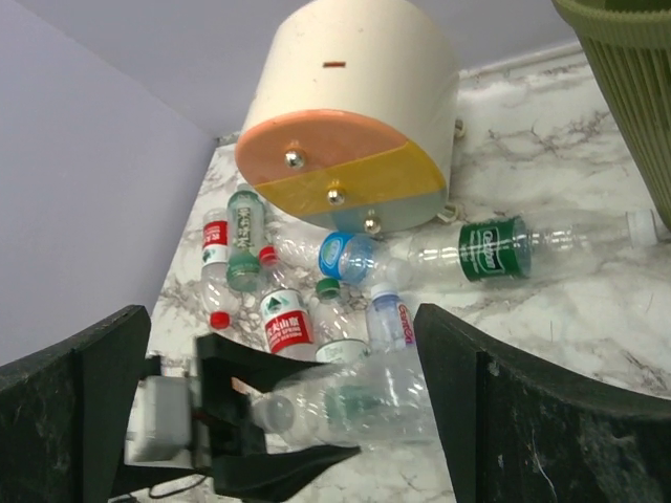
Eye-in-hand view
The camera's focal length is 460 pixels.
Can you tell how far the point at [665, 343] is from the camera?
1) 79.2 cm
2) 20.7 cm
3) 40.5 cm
3
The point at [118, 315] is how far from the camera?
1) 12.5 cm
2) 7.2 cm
1
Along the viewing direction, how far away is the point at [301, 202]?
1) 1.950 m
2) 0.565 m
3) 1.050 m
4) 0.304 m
2
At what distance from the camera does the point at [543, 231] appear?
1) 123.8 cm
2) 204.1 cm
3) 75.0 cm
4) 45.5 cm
4
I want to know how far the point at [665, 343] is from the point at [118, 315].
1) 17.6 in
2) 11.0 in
1
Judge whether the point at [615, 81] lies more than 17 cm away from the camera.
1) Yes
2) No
1
